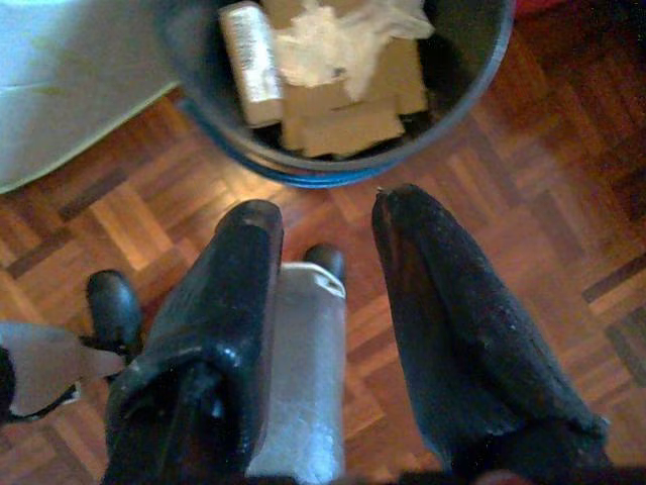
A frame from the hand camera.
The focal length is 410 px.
(1) how far behind pixel (419,211), depth-wise, is pixel (16,214)? (in cm) Number only.
Solution: 59.2
